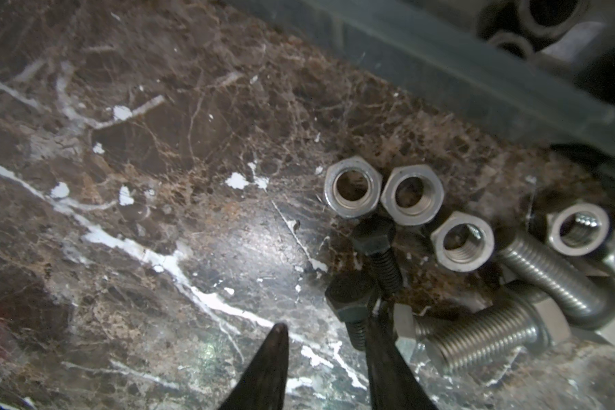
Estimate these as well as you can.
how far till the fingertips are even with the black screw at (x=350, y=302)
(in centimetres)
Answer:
It's 0.8 cm.
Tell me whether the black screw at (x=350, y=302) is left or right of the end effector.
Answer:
Should be right.
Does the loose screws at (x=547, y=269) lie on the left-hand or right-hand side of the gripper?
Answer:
Right, no doubt.
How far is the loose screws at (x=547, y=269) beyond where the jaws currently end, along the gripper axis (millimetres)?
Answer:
The loose screws at (x=547, y=269) is 9 mm ahead.
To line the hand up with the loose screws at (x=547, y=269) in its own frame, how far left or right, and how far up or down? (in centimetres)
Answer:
Move 8.9 cm to the right and 2.4 cm up.
